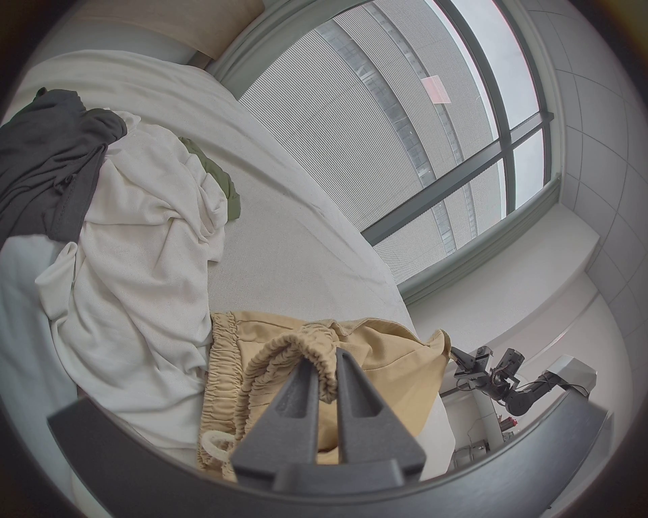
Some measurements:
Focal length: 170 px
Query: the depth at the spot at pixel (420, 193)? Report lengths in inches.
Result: 49.9 in
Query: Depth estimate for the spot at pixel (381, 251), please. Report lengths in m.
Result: 1.498 m
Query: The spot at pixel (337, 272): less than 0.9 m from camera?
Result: yes
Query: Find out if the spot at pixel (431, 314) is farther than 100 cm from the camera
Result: yes
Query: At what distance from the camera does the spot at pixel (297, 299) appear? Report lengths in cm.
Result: 27.6 cm
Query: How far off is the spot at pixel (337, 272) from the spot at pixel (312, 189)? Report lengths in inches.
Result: 19.4 in
